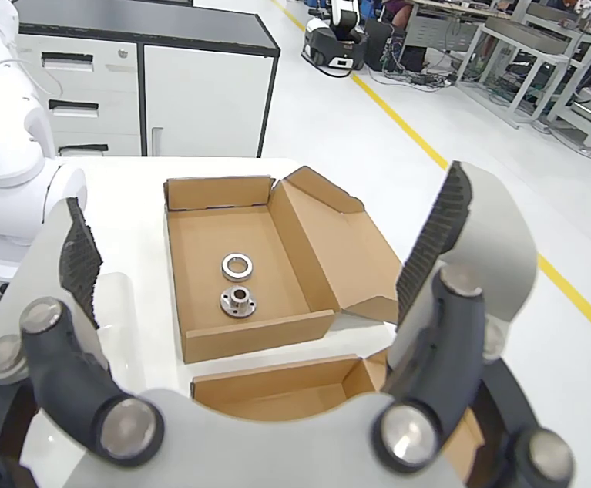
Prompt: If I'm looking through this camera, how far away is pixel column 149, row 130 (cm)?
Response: The depth is 102.9cm.

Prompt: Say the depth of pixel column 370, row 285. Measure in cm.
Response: Estimated at 68.5cm.

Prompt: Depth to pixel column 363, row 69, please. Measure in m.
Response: Somewhere near 3.578m.

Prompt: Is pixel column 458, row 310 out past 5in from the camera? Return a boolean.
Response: false

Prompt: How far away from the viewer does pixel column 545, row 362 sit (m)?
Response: 1.578m, roughly.

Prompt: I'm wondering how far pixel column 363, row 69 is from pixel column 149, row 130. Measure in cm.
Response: Straight line: 312.0cm.

